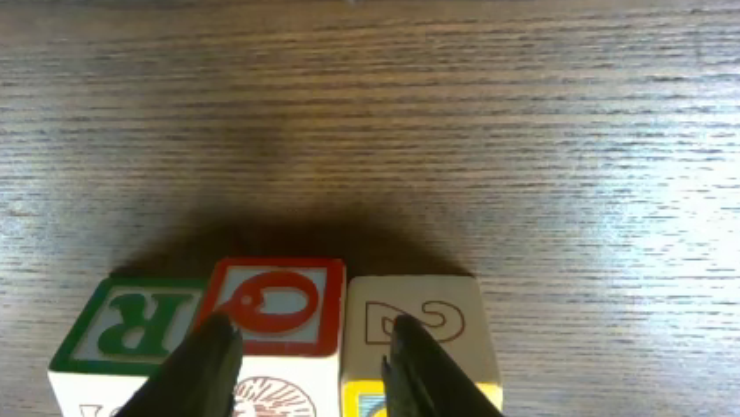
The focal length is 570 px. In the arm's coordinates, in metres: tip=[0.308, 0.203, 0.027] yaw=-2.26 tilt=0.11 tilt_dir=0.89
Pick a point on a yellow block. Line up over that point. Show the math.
Yellow block: pixel (366, 402)
Where the gripper would land: (325, 221)
Error right in the image ~ 0.012 m
Error up in the image ~ -0.020 m
Image right, in the arm's axes = (cos(yaw), sin(yaw)) = (cos(-2.26), sin(-2.26)) = (-0.636, -0.772)
Image up, in the arm's axes = (-sin(yaw), cos(yaw)) = (0.772, -0.636)
Move = error right * image right + error up * image up = 0.012 * (-0.636, -0.772) + (-0.020) * (0.772, -0.636) = (-0.023, 0.003) m
New position = tip + move = (0.308, 0.203) + (-0.023, 0.003) = (0.285, 0.206) m
Distance to move = sqrt((-0.023)**2 + 0.003**2) = 0.023 m
Lined up to begin with (within 0.02 m)? 0.023 >= 0.02, so no
